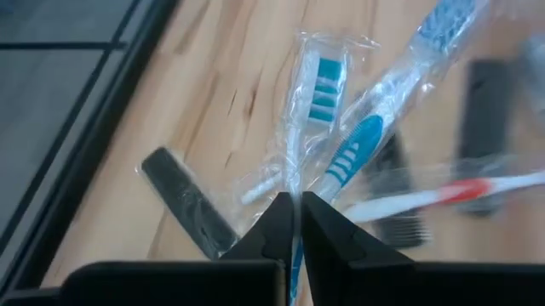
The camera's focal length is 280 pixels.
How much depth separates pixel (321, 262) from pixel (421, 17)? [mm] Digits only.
175
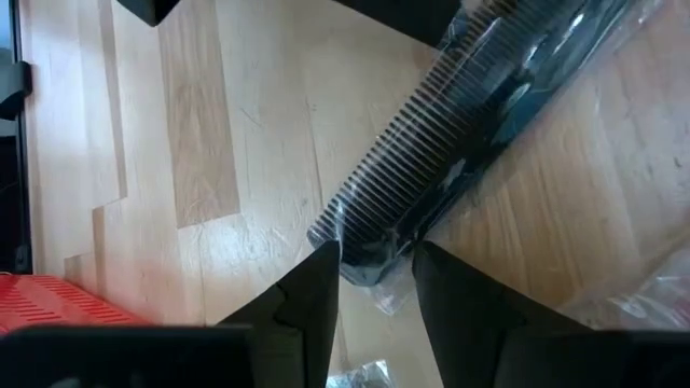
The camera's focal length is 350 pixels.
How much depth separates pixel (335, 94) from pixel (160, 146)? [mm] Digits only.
56
